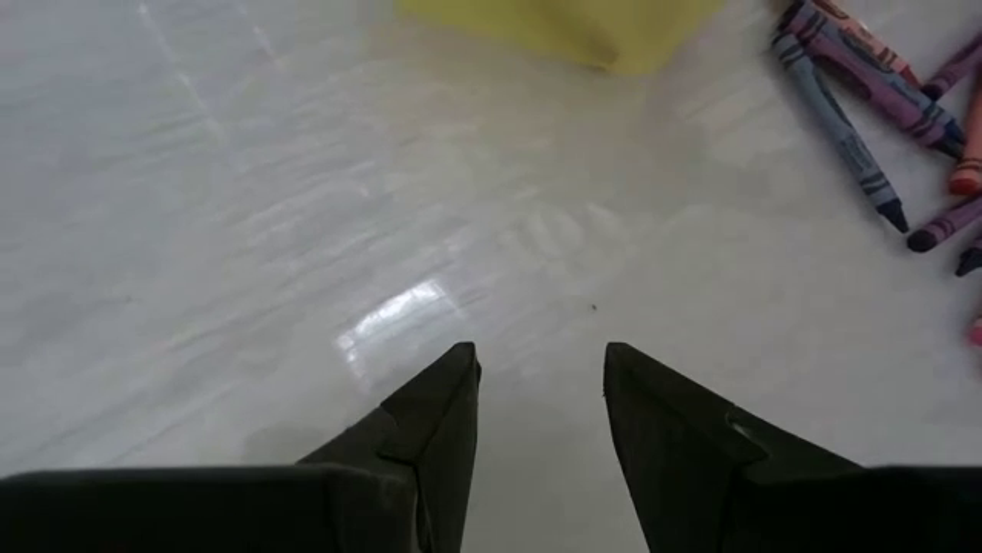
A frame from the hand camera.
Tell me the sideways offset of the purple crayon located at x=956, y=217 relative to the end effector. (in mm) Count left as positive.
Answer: -176
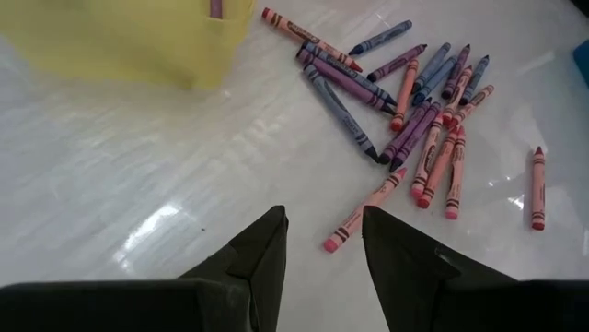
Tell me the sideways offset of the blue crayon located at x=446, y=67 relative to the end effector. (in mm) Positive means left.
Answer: -137
